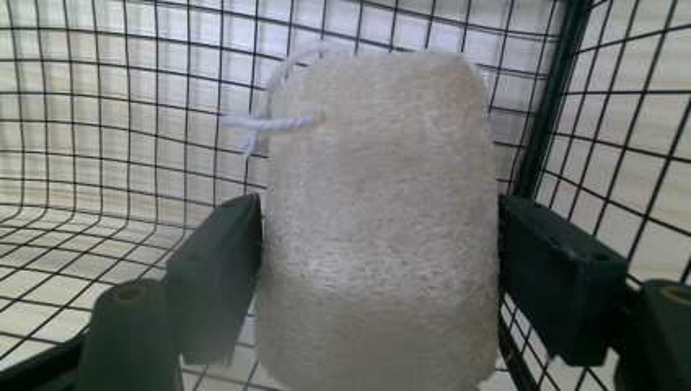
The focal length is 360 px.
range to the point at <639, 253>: 5.4in
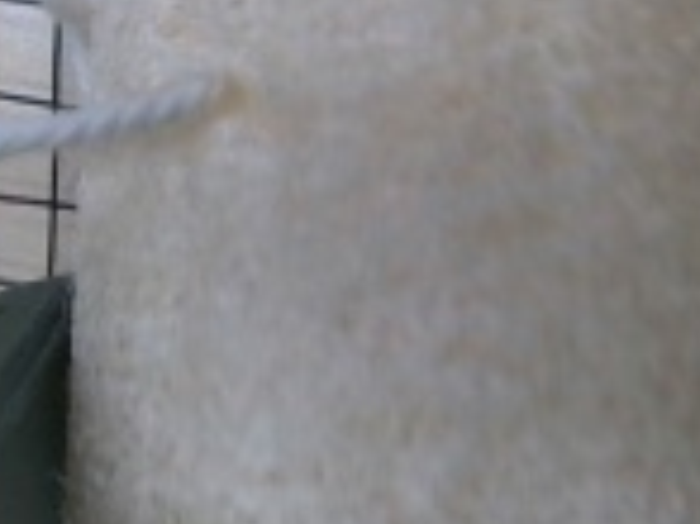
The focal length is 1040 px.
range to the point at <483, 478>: 2.7in
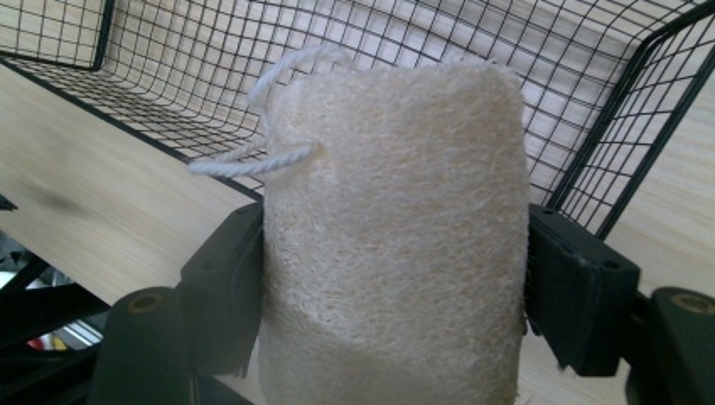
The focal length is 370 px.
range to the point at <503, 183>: 2.7in
